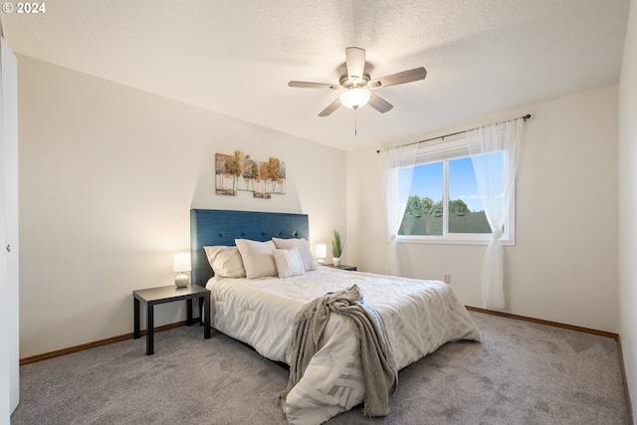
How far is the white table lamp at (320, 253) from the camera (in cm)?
458.2
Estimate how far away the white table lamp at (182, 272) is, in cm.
310.4
